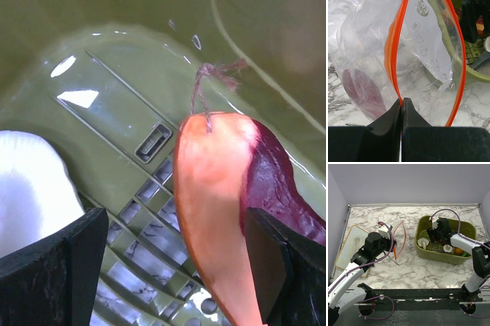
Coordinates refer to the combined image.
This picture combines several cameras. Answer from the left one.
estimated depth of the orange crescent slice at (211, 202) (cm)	14.9
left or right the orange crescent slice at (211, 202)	right
